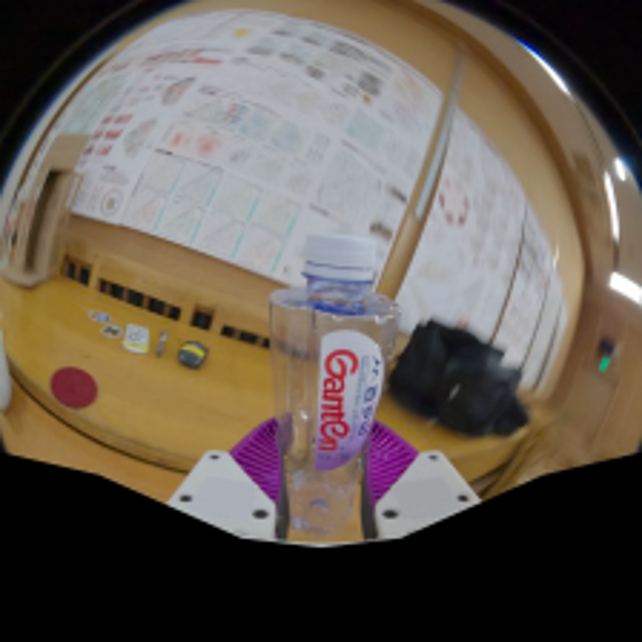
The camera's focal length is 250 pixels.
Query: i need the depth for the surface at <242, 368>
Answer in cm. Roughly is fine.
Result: 53 centimeters.
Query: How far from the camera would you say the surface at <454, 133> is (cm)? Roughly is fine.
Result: 77 centimeters.
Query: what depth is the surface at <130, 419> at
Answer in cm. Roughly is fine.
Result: 23 centimeters.
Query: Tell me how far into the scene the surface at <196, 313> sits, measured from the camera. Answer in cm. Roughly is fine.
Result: 65 centimeters.
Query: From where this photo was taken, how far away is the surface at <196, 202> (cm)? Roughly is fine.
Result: 56 centimeters.
